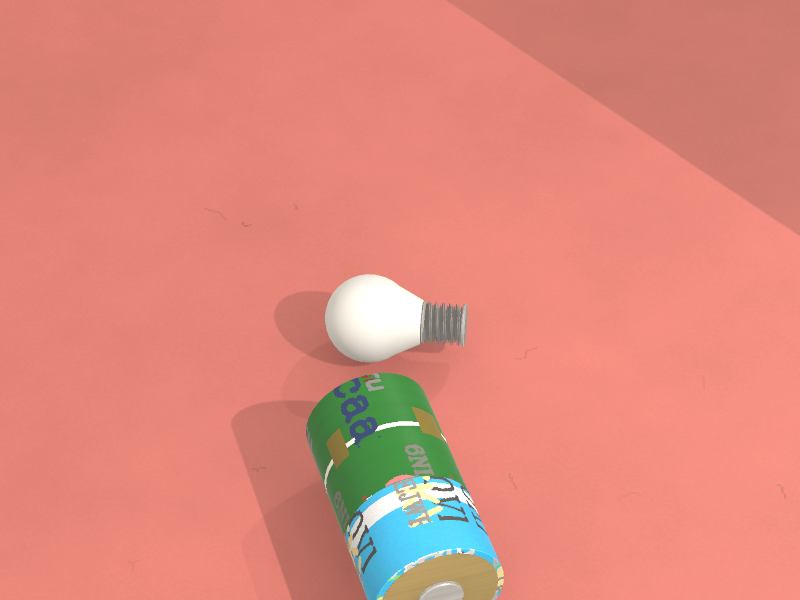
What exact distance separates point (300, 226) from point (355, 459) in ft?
0.403

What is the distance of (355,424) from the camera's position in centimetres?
55.3

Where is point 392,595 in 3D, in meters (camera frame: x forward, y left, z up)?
(0.528, 0.002, -0.070)

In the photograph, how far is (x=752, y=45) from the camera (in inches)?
28.02

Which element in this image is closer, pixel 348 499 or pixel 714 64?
pixel 348 499

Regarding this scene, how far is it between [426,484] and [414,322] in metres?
0.073

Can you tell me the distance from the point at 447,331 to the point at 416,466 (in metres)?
0.070

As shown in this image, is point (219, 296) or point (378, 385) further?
point (219, 296)

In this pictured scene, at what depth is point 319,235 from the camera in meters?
0.650

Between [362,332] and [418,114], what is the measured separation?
11.5 cm

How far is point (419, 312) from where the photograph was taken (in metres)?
0.601

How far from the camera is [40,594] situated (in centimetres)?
55.6

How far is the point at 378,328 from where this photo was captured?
1.956 feet

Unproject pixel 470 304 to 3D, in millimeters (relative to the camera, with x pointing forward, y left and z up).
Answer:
(628, -20, -1)

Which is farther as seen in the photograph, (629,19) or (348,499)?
(629,19)

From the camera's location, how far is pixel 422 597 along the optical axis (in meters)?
0.530

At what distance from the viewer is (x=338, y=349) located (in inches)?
23.84
